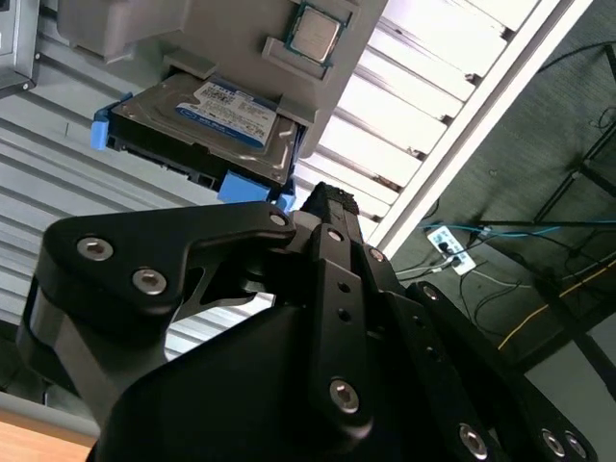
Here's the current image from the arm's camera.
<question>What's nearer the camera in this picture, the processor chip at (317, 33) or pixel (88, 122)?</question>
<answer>the processor chip at (317, 33)</answer>
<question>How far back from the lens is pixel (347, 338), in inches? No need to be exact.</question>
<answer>3 inches</answer>
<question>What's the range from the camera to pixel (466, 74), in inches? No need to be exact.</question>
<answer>13 inches</answer>
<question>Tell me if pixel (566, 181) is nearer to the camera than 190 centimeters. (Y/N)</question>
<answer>Y</answer>
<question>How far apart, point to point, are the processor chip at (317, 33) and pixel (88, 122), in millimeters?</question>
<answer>235 millimeters</answer>
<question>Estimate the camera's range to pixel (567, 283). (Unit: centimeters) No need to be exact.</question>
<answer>146 centimeters</answer>
